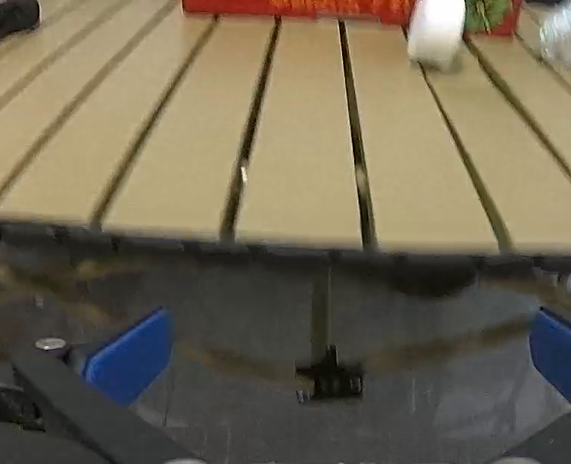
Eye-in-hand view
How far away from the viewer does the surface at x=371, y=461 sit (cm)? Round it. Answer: The surface at x=371, y=461 has a depth from the camera of 69 cm.
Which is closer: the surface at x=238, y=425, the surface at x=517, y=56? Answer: Out of the surface at x=238, y=425 and the surface at x=517, y=56, closest to the camera is the surface at x=517, y=56.
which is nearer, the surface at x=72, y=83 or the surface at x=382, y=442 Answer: Between the surface at x=72, y=83 and the surface at x=382, y=442, the one that comes first in depth is the surface at x=72, y=83.
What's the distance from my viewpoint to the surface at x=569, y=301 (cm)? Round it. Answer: The distance between the lens and the surface at x=569, y=301 is 34 cm.
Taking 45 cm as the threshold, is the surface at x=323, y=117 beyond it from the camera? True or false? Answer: false
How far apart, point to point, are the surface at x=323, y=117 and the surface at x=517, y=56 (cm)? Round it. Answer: The straight-line distance between the surface at x=323, y=117 and the surface at x=517, y=56 is 24 cm.
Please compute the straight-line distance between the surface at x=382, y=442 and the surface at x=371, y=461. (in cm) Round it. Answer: The actual distance between the surface at x=382, y=442 and the surface at x=371, y=461 is close to 3 cm.
